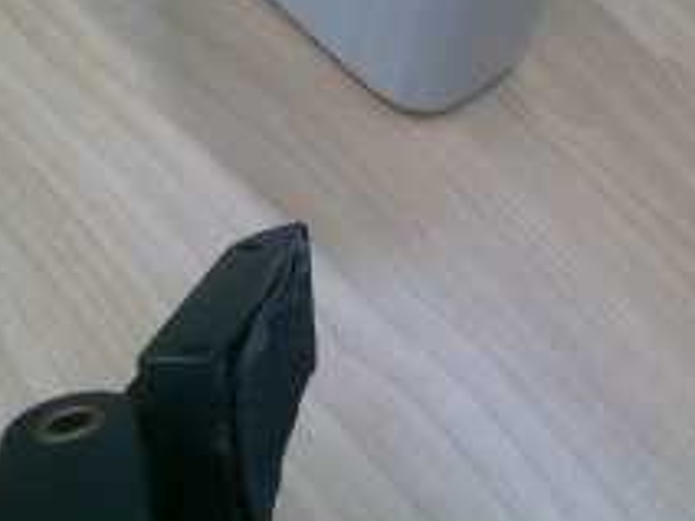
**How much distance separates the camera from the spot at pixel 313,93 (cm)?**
approximately 24.5 centimetres

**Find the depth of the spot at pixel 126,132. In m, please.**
approximately 0.228 metres

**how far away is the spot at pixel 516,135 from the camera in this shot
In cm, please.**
approximately 24.8 centimetres

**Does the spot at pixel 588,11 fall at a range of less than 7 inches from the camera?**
no

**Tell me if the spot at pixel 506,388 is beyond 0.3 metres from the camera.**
no

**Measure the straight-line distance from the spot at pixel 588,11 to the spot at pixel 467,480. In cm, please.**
approximately 20.4 centimetres

